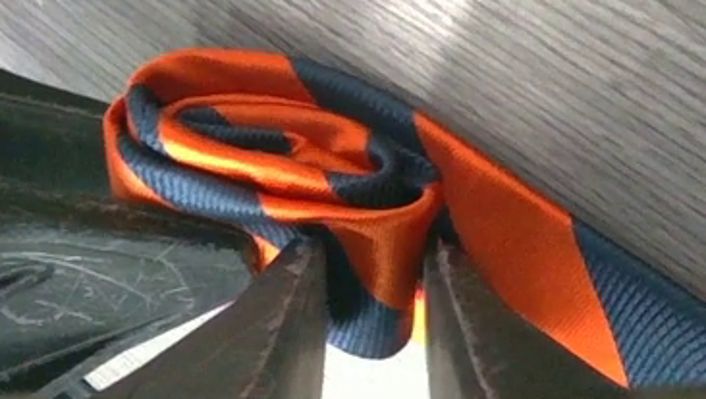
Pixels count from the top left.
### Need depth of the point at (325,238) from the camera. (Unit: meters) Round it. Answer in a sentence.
The camera is separated from the point at (325,238) by 0.13 m.

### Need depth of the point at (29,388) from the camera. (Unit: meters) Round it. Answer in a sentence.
The camera is separated from the point at (29,388) by 0.15 m.

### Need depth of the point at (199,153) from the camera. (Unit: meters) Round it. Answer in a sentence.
The camera is separated from the point at (199,153) by 0.13 m.

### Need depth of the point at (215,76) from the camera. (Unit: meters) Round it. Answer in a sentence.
The camera is separated from the point at (215,76) by 0.15 m.

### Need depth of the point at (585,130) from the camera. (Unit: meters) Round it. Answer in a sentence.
The camera is separated from the point at (585,130) by 0.12 m.

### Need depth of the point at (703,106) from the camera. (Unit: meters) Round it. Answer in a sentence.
The camera is separated from the point at (703,106) by 0.11 m.

